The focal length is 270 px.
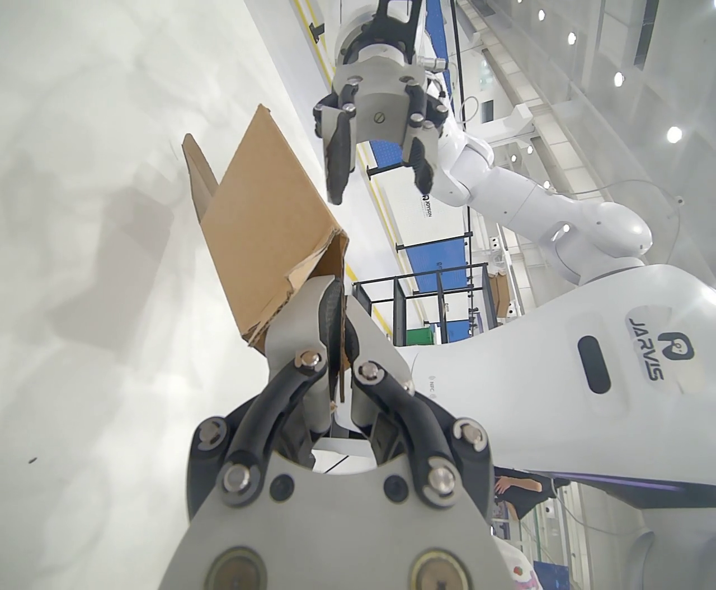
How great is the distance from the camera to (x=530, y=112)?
4.134 m

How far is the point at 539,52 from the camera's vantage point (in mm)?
4081

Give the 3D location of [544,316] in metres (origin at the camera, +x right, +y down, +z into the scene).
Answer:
(0.298, 0.024, 0.384)

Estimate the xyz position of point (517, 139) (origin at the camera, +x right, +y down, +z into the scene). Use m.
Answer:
(3.066, -2.816, 4.499)

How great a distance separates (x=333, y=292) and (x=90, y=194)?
21.5 cm

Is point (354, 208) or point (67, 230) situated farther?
point (354, 208)

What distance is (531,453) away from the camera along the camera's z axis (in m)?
0.343

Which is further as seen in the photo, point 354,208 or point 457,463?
point 354,208

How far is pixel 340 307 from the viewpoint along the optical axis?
0.120 m

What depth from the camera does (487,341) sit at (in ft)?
1.465

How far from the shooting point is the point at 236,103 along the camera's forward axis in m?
0.360

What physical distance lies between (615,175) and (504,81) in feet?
8.609

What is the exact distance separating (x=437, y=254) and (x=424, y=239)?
0.279m

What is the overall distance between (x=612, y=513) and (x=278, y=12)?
22.451 ft

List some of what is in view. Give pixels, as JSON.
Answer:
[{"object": "cardboard wall", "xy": [263, 223]}]

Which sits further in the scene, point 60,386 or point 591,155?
point 591,155

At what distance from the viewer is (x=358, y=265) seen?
103.72 inches

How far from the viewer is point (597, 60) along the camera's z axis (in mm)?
3154
